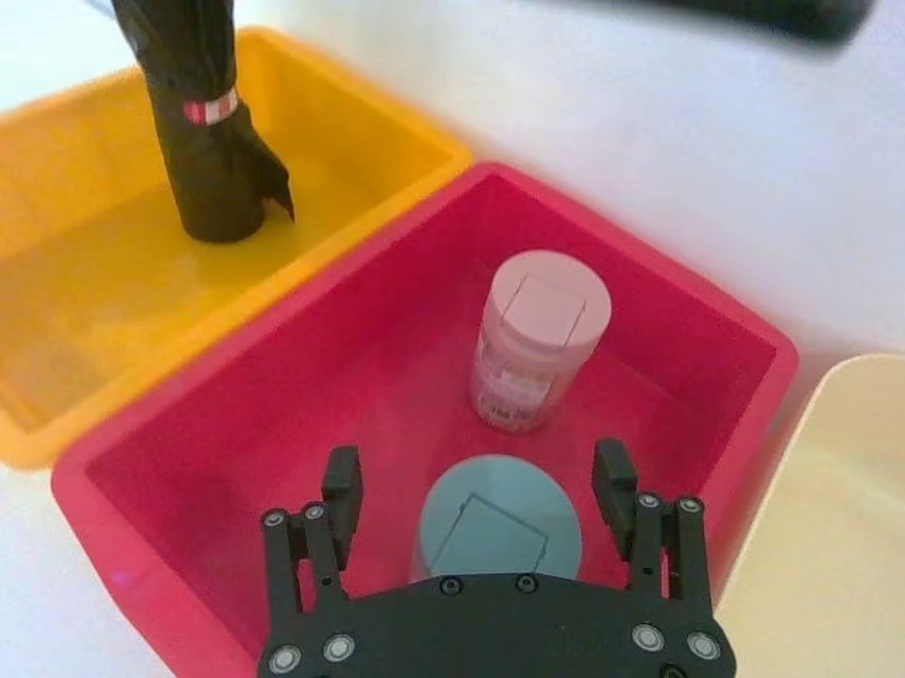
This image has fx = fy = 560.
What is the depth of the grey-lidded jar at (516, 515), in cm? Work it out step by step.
Actual span ≈ 4.8 cm
Edges: (422, 514), (576, 517)
Span in the image = √((576 − 422)² + (517 − 514)²) = 154 px
Depth = focal length × actual span ÷ span in the image = 560 × 4.8 ÷ 154 = 17.5 cm
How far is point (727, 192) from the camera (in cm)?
25.9
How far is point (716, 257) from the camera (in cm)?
28.2
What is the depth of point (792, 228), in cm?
24.9
